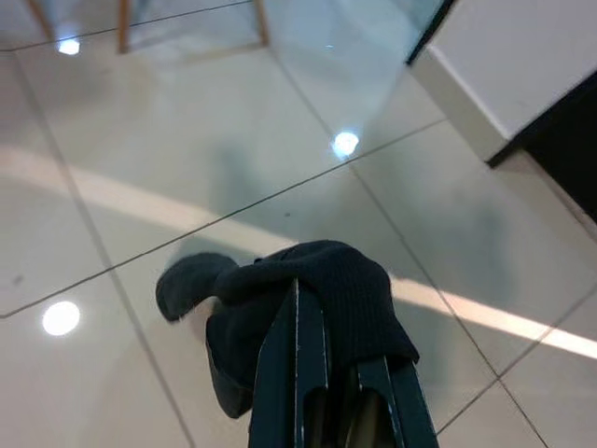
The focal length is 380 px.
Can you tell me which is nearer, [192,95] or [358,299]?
[358,299]

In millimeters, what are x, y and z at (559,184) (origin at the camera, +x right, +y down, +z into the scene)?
(740, -117, 1098)

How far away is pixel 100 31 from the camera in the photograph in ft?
3.186

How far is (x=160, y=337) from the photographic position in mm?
750

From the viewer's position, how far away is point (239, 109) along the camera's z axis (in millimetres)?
972

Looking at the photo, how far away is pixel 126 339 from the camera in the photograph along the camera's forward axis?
2.413ft

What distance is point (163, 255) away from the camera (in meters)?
0.810

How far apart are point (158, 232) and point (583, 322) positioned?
3.429 feet

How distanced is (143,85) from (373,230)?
0.671 metres

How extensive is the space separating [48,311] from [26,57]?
2.039 ft

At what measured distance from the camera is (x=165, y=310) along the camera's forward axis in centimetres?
73.8

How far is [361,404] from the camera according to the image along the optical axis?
2.78 inches

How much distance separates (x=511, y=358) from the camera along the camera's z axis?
0.886 metres

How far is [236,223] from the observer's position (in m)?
0.869

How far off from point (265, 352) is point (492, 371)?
37.70 inches

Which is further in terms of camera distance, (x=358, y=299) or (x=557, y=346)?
(x=557, y=346)

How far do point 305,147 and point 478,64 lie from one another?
48.7 cm

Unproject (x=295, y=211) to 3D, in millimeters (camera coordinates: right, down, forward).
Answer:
(-18, -31, 907)

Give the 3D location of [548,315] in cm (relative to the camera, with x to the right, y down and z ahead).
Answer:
(60.6, 22.5, 94.2)

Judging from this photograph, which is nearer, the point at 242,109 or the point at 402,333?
the point at 402,333

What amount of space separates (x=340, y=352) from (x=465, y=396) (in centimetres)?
91.6
